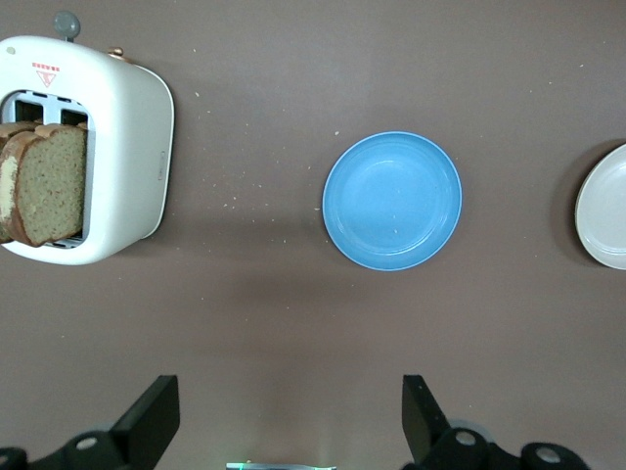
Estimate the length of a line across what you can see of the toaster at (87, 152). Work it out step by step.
Actual size ≈ 21.5 cm
Edges: (87, 47), (87, 263)
Size in pixels = 263 − 47 = 216 px
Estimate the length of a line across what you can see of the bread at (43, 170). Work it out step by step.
Actual size ≈ 10.7 cm
Edges: (43, 125), (43, 244)
Size in pixels = 244 − 125 = 119 px
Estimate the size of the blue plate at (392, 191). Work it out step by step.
Actual size ≈ 19.8 cm
Edges: (392, 131), (392, 269)
Size in pixels = 269 − 131 = 138 px
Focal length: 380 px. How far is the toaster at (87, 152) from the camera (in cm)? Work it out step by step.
Distance = focal length × actual size ÷ size in pixels = 380 × 21.5 ÷ 216 = 37.8 cm
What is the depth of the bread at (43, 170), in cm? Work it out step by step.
Distance = focal length × actual size ÷ size in pixels = 380 × 10.7 ÷ 119 = 34.2 cm
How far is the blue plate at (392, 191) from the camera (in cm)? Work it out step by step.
Distance = focal length × actual size ÷ size in pixels = 380 × 19.8 ÷ 138 = 54.5 cm
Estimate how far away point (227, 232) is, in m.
0.561
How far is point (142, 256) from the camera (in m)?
0.564
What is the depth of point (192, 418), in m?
0.639
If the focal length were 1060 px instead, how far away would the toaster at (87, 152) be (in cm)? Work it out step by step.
Distance = focal length × actual size ÷ size in pixels = 1060 × 21.5 ÷ 216 = 105.5 cm
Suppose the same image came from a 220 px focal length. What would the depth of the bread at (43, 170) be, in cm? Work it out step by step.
Distance = focal length × actual size ÷ size in pixels = 220 × 10.7 ÷ 119 = 19.8 cm
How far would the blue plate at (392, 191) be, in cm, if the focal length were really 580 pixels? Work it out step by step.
Distance = focal length × actual size ÷ size in pixels = 580 × 19.8 ÷ 138 = 83.2 cm
